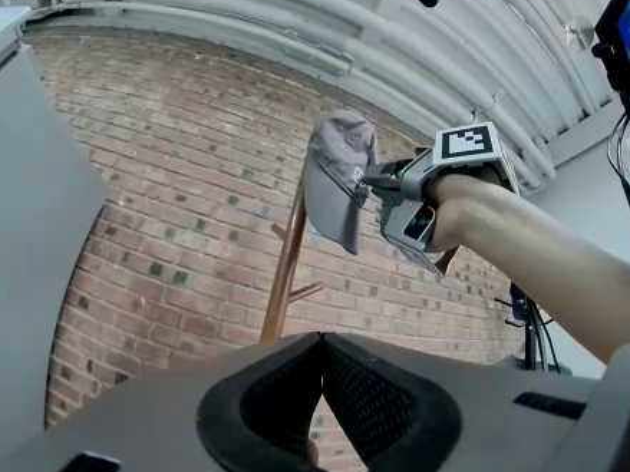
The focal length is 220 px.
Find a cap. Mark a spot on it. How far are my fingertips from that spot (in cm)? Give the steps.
Where the fingertips would meet: pixel (333, 328), depth: about 11.0 cm
Cap: pixel (343, 142), depth: about 32.2 cm
Forward = object depth - fingertip depth = 32.2 - 11.0 = 21.2 cm
Right of the fingertips: about 3.1 cm
Down from the fingertips: about -18.8 cm
Straight-line distance = sqrt(forward^2 + right^2 + down^2) = sqrt(21.2^2 + 3.1^2 + (-18.8)^2) = 28.5 cm
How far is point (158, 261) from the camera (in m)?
0.568
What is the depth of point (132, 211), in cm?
57.7
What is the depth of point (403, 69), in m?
0.968
